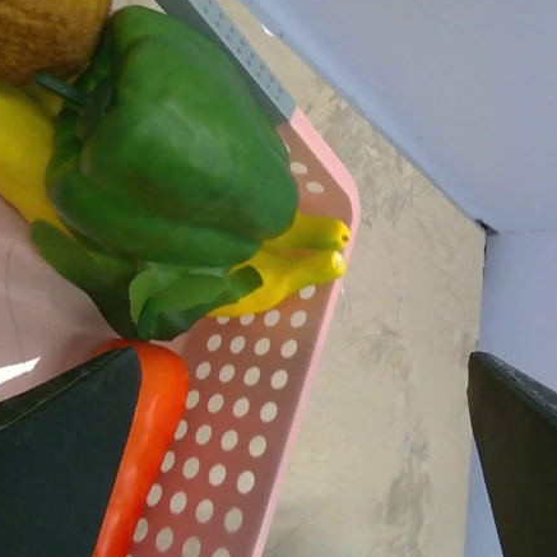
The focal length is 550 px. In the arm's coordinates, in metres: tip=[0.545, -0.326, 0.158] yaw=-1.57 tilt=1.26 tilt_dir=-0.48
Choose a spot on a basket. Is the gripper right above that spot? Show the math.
Basket: pixel (251, 354)
Spot straight below the gripper: (43, 359)
Gap right in the image ≈ 0.073 m
Gap up in the image ≈ 0.003 m
Image right, in the arm's axes = (cos(yaw), sin(yaw)) = (cos(-1.57), sin(-1.57)) = (0.001, -1.000)
Image up, in the arm's axes = (-sin(yaw), cos(yaw)) = (1.000, 0.001)
Move = gap right × image right + gap up × image up = 0.073 × (0.001, -1.000) + 0.003 × (1.000, 0.001) = (0.003, -0.073) m
Goal = tip + move = (0.545, -0.326) + (0.003, -0.073) = (0.548, -0.399) m
Length of the move = √(0.003² + (-0.073)²) = 0.073 m
Lined up (within 0.02 m)? 0.073 ≥ 0.02, so no
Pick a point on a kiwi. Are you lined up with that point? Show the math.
Kiwi: pixel (4, 17)
Spot straight below the gripper: (43, 359)
Gap right in the image ≈ -0.058 m
Gap up in the image ≈ 0.093 m
Image right, in the arm's axes = (cos(yaw), sin(yaw)) = (cos(-1.57), sin(-1.57)) = (0.001, -1.000)
Image up, in the arm's axes = (-sin(yaw), cos(yaw)) = (1.000, 0.001)
Move = gap right × image right + gap up × image up = -0.058 × (0.001, -1.000) + 0.093 × (1.000, 0.001) = (0.093, 0.058) m
Goal = tip + move = (0.545, -0.326) + (0.093, 0.058) = (0.638, -0.268) m
Length of the move = √(0.093² + 0.058²) = 0.110 m
Lined up (within 0.02 m)? 0.110 ≥ 0.02, so no
